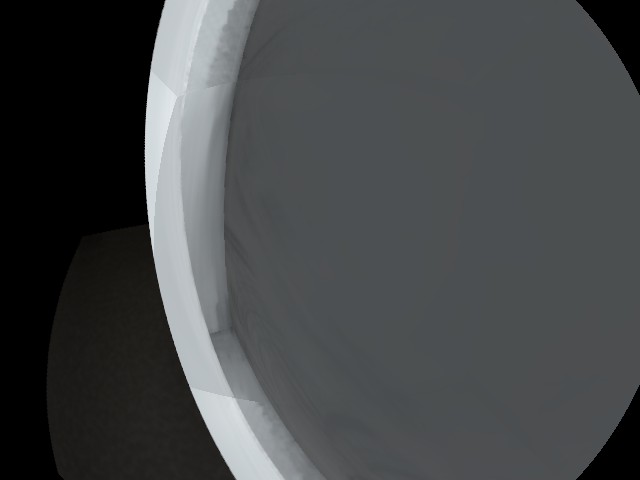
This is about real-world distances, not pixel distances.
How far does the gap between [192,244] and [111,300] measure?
3.640 feet

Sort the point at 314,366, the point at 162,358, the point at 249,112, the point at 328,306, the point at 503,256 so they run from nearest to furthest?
the point at 503,256, the point at 328,306, the point at 314,366, the point at 249,112, the point at 162,358

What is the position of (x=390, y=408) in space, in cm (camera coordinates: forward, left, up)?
(20.1, -9.1, -21.7)

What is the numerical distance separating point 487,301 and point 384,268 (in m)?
0.100

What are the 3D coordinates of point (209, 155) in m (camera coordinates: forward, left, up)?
(0.601, 0.369, 0.282)

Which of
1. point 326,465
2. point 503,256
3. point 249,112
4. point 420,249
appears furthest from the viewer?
point 326,465

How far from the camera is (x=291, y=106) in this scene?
0.276m

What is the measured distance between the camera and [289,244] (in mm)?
340

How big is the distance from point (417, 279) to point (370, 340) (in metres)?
0.102

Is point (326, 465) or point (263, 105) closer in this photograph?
point (263, 105)

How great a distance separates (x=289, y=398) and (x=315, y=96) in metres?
0.759

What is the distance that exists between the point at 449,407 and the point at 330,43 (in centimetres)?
43.4

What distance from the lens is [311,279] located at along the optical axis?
11.87 inches

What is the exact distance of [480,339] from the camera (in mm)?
118

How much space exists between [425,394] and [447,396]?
2.7cm

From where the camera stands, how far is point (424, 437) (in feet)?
0.510

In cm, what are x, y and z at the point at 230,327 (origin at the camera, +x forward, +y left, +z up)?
(116.0, 55.8, -54.5)

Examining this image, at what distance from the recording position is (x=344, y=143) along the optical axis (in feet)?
0.679

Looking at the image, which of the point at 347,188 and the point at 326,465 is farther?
the point at 326,465

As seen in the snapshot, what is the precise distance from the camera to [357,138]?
0.192 metres

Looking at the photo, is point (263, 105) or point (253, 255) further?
point (253, 255)

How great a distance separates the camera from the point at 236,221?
0.604 metres

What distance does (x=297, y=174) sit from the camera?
0.289m
